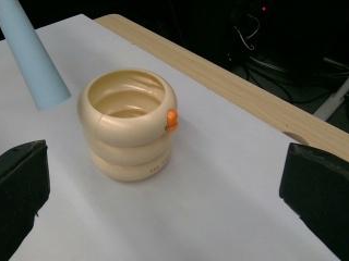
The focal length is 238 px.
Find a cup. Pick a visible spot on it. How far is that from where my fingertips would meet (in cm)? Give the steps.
Where the fingertips would meet: at (159, 144), depth: about 11.2 cm
Cup: at (128, 135), depth: about 21.9 cm
Forward = object depth - fingertip depth = 21.9 - 11.2 = 10.7 cm
Right of the fingertips: about -2.0 cm
Down from the fingertips: about -0.2 cm
Total distance = sqrt(forward^2 + right^2 + down^2) = sqrt(10.7^2 + (-2.0)^2 + (-0.2)^2) = 10.9 cm
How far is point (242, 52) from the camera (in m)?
1.54
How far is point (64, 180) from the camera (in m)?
0.28
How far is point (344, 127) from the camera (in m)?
1.23
